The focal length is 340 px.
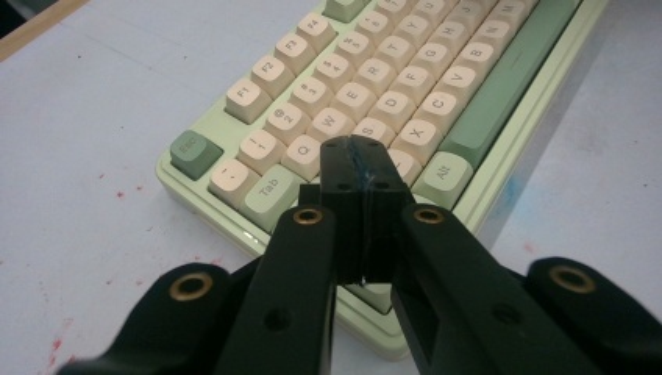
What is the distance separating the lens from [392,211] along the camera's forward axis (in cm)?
8.2

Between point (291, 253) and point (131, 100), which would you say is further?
point (131, 100)

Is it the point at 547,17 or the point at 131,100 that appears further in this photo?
the point at 131,100

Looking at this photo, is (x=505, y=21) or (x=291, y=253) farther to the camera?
(x=505, y=21)

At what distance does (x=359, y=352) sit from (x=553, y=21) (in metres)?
0.184

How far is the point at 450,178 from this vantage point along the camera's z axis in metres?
0.135

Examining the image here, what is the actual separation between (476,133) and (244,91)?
110mm

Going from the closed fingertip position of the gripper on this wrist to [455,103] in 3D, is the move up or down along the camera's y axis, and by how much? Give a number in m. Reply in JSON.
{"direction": "up", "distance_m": 0.033}

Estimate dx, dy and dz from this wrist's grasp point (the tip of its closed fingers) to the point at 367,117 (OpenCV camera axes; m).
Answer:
(0.012, -0.027, 0.048)

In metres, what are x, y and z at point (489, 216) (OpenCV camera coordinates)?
(0.071, 0.013, 0.153)

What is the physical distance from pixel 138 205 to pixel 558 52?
9.32 inches

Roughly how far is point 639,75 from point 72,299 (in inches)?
12.32

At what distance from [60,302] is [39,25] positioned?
0.347 metres

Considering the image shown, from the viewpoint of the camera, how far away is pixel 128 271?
6.75 inches

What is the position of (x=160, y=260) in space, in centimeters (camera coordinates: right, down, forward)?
(-8.7, 3.7, 17.2)

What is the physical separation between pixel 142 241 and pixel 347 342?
0.120 m

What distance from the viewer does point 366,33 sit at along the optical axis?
18.1cm

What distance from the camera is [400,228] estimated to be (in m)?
0.075

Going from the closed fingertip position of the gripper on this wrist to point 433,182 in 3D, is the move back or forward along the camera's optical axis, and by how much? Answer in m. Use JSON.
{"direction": "forward", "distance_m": 0.027}

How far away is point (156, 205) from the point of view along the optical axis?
0.190 meters

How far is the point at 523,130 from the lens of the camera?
149mm

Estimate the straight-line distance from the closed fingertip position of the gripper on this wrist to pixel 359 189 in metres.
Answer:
0.025

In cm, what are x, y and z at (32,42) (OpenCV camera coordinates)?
(-27.5, -13.3, 31.0)

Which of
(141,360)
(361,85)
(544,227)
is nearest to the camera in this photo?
(141,360)

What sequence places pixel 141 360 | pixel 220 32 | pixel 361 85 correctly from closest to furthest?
1. pixel 141 360
2. pixel 361 85
3. pixel 220 32

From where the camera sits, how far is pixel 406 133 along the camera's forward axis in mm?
148

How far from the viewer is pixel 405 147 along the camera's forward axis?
145 millimetres
